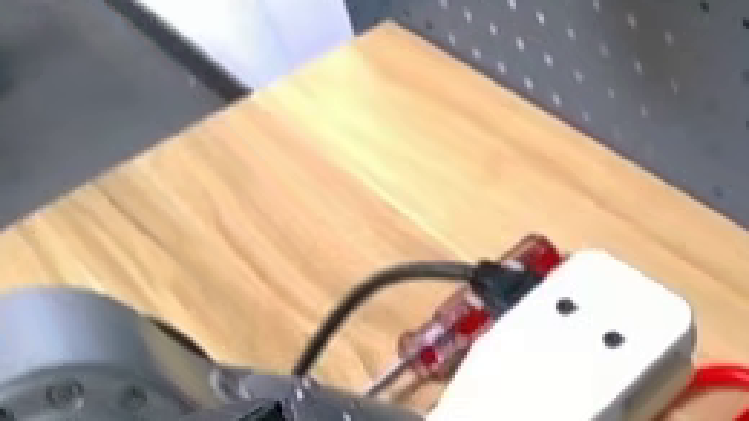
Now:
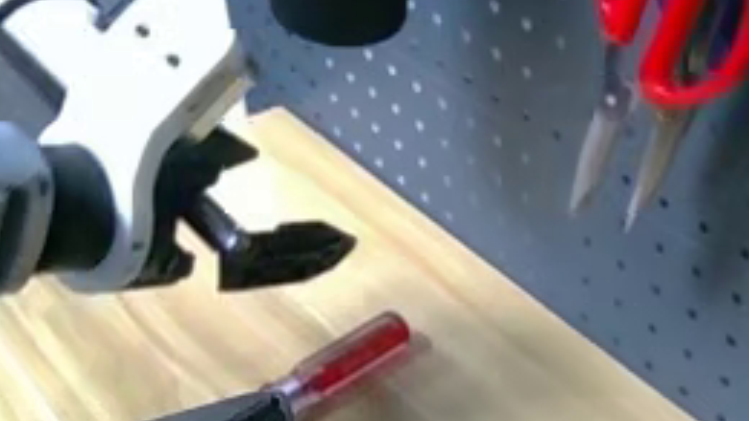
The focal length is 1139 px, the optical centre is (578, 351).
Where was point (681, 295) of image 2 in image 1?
out of view
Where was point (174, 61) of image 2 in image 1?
moved
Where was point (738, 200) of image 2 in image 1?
out of view
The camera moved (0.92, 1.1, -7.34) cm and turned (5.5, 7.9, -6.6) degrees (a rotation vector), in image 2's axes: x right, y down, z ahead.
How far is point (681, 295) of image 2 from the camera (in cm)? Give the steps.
Match in image 1: out of view, so can't triangulate
Depth by eye ~ 52.4 cm
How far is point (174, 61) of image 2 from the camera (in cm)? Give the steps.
Match in image 1: it moved, so can't triangulate
Depth by eye ~ 41.0 cm
